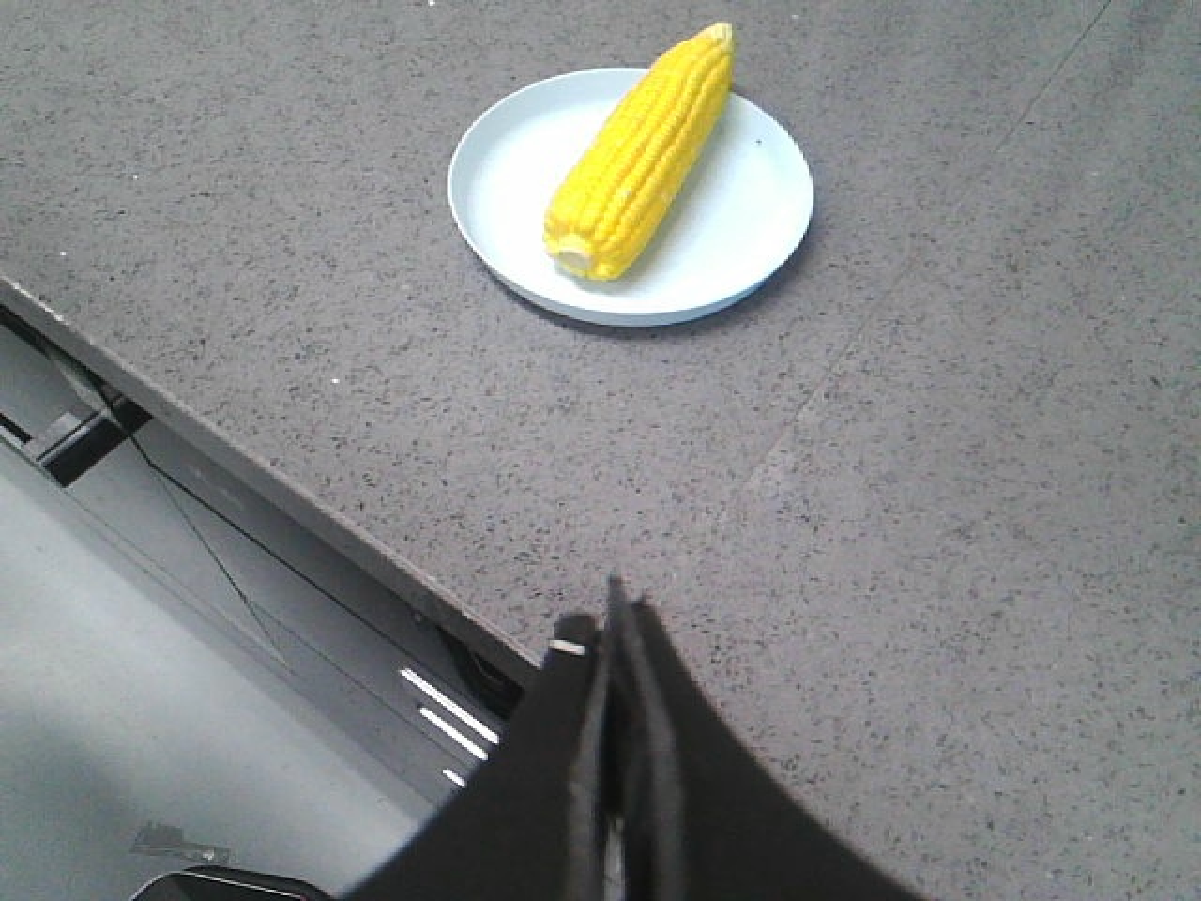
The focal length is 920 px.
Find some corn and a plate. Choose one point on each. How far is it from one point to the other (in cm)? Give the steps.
Corn: at (607, 211), depth ≈ 42.1 cm
Plate: at (740, 214), depth ≈ 48.3 cm
Offset in the image plane ≈ 7.1 cm
Depth offset = 48.3 − 42.1 = 6.2 cm
Total distance = √(offset in the image plane² + depth offset²) = √(7.1² + 6.2²) = 9.4 cm
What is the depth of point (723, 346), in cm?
43.5
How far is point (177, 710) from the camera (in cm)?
109.6
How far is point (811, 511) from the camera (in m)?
0.385
